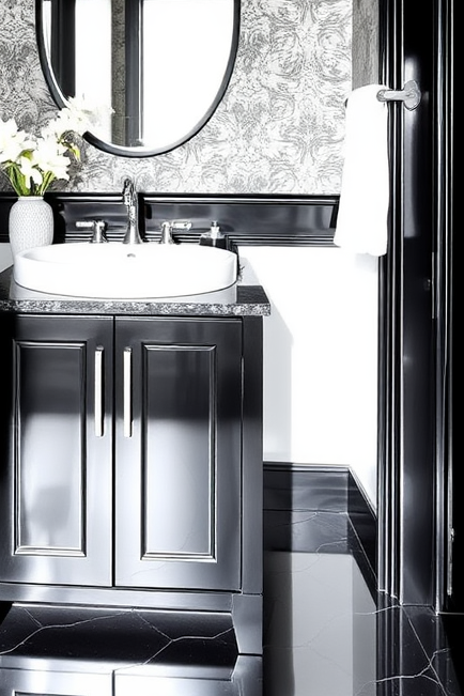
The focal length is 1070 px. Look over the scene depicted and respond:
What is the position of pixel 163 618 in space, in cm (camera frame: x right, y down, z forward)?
(-17, 65, 267)

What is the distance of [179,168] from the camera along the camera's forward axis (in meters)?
3.23

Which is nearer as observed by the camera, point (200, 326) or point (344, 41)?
point (200, 326)

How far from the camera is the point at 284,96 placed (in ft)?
10.6

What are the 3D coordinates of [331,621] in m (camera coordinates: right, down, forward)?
(0.23, 0.65, 2.70)

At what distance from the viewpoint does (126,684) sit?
231cm

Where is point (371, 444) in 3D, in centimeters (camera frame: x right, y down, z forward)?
(39, 27, 316)

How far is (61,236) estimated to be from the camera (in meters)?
3.24

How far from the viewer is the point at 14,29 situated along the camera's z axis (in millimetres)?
3175

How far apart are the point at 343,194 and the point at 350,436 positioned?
0.89 meters

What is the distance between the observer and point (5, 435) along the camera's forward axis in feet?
7.97

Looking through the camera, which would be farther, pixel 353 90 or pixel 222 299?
pixel 353 90

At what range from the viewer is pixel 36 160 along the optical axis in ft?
9.30

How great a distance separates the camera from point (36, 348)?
2.41m

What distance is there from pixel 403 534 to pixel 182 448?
0.68 meters

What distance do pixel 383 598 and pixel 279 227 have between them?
1099 mm

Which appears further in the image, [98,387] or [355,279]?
[355,279]

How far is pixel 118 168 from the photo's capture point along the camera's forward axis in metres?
3.22

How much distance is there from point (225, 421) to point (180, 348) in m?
0.19

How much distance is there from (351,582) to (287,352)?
2.33 ft

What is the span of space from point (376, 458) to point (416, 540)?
0.29 metres
